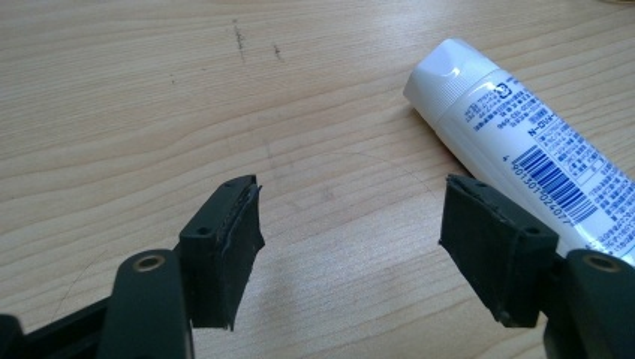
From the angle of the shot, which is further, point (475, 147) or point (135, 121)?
point (135, 121)

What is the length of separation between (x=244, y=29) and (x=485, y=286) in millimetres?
201

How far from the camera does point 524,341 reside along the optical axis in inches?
4.86

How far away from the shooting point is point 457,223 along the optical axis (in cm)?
8.9

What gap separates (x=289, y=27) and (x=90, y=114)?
0.13 m

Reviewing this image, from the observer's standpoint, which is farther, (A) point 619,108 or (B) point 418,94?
(A) point 619,108

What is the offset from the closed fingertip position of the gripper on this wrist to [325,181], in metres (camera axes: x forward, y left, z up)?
(0.043, 0.006, 0.006)

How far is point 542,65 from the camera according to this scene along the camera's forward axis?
194mm

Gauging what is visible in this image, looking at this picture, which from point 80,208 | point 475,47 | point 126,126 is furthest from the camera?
point 475,47

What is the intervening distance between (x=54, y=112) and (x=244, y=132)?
10.8 cm

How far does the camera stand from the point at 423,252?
140 mm

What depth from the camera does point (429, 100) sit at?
0.15 metres

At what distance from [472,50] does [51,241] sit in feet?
0.68

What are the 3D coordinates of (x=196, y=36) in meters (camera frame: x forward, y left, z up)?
(0.206, 0.077, 0.092)

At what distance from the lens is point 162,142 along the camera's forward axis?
0.17 meters

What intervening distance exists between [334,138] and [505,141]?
77 millimetres

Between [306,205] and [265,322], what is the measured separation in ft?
0.17

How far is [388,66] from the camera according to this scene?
193 millimetres

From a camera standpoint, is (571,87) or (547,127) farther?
(571,87)

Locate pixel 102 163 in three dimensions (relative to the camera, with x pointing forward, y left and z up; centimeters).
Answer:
(16.2, 10.8, 0.8)

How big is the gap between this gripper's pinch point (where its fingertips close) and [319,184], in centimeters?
4.4

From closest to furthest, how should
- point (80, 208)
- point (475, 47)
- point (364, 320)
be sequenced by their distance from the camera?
point (364, 320) → point (80, 208) → point (475, 47)

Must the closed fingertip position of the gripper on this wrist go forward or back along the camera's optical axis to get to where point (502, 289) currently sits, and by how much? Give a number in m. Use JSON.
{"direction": "back", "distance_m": 0.043}

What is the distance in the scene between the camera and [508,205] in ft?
0.25

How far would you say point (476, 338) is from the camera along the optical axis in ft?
0.41

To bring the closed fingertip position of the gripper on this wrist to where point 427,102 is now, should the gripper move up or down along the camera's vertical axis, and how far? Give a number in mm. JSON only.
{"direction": "up", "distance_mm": 43}

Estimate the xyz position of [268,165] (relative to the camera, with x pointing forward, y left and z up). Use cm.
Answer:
(16.1, 2.4, 0.7)
